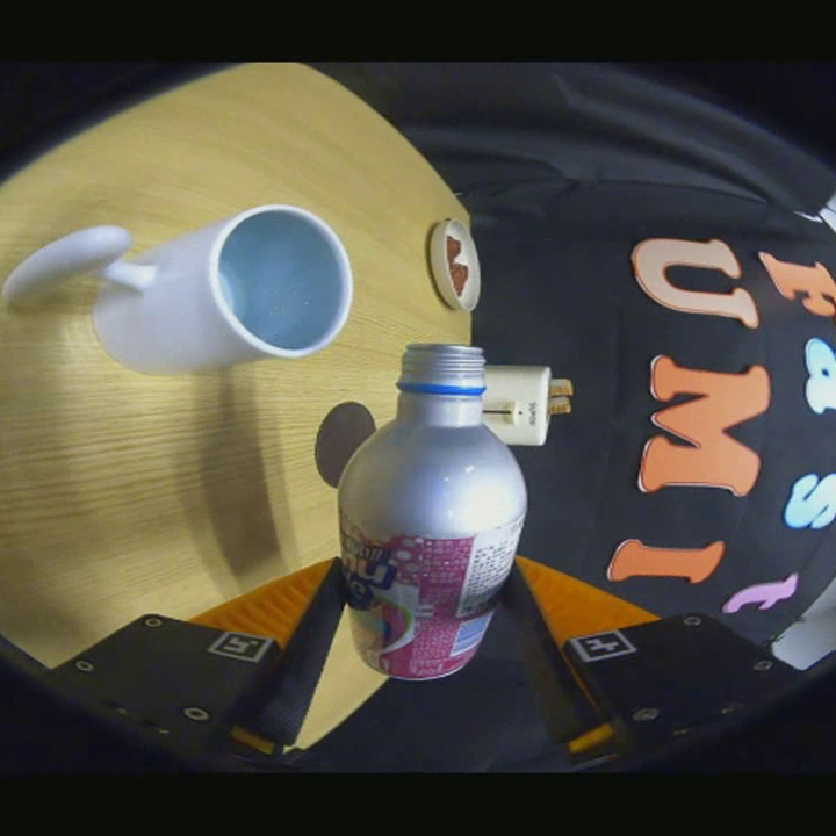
A point one quarter of the way from the white cup toward the silver bottle at (431,511) lies on which side of the white cup, right or left? -> right
Suppose the silver bottle at (431,511) and the white cup swapped positions. From the camera's view, which side of the white cup would the silver bottle at (431,511) sit on, right or left? -> left
